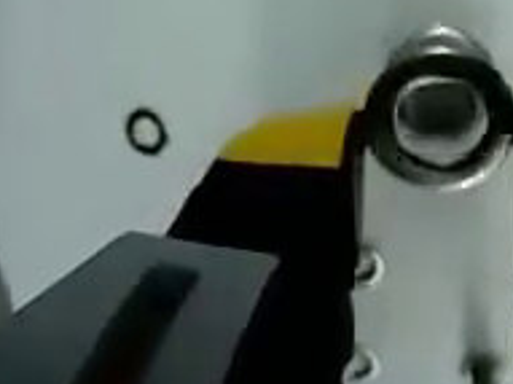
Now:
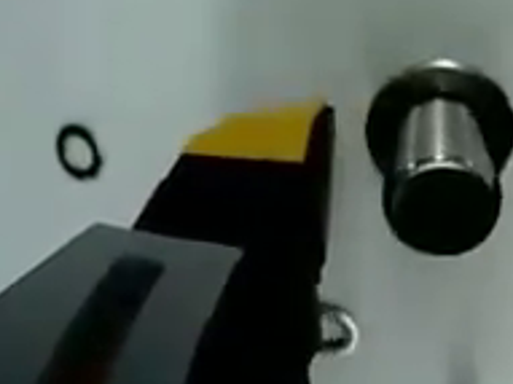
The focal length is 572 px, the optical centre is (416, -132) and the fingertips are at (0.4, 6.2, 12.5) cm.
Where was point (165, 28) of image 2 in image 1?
[212, 29]
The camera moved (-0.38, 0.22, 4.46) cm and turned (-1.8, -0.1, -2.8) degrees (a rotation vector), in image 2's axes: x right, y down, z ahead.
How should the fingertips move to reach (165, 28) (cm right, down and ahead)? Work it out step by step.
Same point in image 1: (212, 29)
Lens distortion: too large to triangulate
Depth ≈ 14.7 cm
Right of the camera ≈ -7.2 cm
Down from the camera ≈ 4.6 cm
From the fingertips = (right, down, depth) - fingertips = (-7.2, 4.6, 14.7) - (0.4, 6.2, 12.5) = (-7.6, -1.6, 2.2) cm
Between the fingers? no
